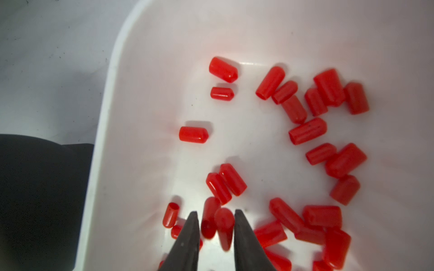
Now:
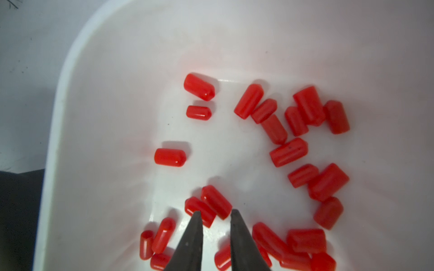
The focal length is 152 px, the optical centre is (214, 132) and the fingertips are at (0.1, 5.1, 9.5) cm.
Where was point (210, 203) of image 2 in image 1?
[228, 180]
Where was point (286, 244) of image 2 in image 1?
[302, 218]
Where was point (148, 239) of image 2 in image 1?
[173, 209]
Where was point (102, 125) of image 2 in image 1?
[142, 96]
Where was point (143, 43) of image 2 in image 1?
[182, 22]
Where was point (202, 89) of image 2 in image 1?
[226, 72]
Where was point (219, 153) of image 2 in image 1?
[239, 132]
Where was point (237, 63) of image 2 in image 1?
[261, 47]
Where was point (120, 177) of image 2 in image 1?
[149, 150]
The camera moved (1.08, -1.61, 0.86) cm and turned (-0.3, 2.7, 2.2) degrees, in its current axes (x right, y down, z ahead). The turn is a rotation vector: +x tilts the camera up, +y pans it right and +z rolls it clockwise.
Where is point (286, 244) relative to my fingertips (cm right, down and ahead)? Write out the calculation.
Match in image 1: (302, 218)
Lens distortion: small
Corrected for the turn = (302, 218) rotated by (0.3, -2.7, -2.2) degrees = (296, 212)
Disparity in y = 212 - 244 = -32 px
Pixels from centre = 212 - 132 = 80 px
Depth = (focal length * move down - pixels from centre * move ahead) / disparity = (152 * (-1.61) - 80 * 0.86) / (-32) = (-244.72 - 68.8) / (-32) = -313.52 / (-32) = 9.8 cm
Right of the camera: about 4.6 cm
Down from the camera: about 6.8 cm
From the fingertips = (right, down, depth) - fingertips = (4.6, 6.8, 9.8) - (0.1, 5.1, 9.5) = (4.5, 1.7, 0.3) cm
Is that point where the fingertips would close? maybe
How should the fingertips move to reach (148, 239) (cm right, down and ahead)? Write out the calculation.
Match in image 1: (173, 209)
Lens distortion: small
Corrected for the turn = (173, 209) rotated by (0.3, -2.7, -2.2) degrees = (168, 211)
Disparity in y = 211 - 239 = -28 px
Pixels from centre = 211 - 132 = 79 px
Depth = (focal length * move down - pixels from centre * move ahead) / disparity = (152 * (-1.61) - 79 * 0.86) / (-28) = (-244.72 - 67.94) / (-28) = -312.66 / (-28) = 11.2 cm
Right of the camera: about -4.9 cm
Down from the camera: about 7.4 cm
From the fingertips = (right, down, depth) - fingertips = (-4.9, 7.4, 11.2) - (0.1, 5.1, 9.5) = (-5.0, 2.3, 1.7) cm
Is that point where the fingertips would close? no
